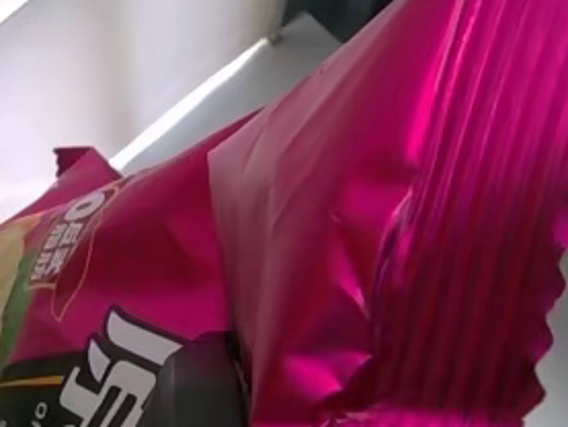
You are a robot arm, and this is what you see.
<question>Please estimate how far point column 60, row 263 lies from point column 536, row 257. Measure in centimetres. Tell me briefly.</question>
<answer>About 9.9 centimeters.</answer>
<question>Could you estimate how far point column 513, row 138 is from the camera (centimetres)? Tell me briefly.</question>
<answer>6.9 centimeters from the camera.</answer>
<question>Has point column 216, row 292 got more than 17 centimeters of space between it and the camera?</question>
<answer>No.</answer>
